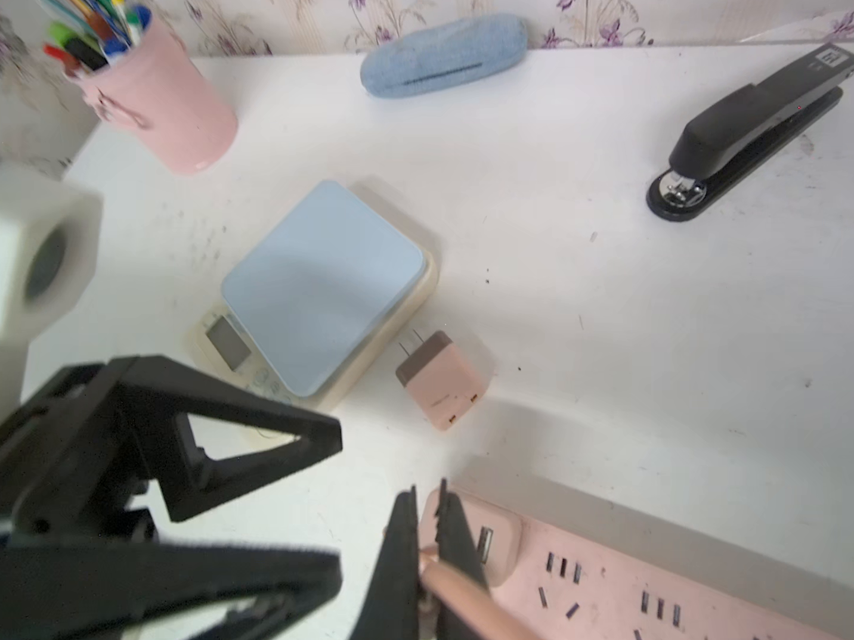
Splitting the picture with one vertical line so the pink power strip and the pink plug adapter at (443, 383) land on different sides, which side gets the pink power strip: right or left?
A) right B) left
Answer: A
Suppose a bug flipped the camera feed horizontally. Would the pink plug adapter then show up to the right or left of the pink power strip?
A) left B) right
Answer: B
